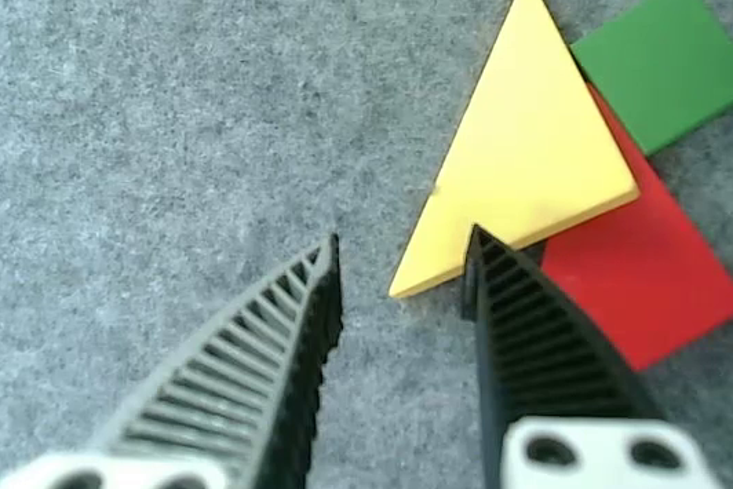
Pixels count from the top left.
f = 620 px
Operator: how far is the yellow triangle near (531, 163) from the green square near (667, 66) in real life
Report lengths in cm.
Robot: Around 4.4 cm.
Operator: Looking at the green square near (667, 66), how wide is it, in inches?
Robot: Around 1.4 in.
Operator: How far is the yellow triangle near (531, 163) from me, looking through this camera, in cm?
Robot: Around 15.6 cm.
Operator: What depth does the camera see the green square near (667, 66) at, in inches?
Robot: Around 6.3 in.
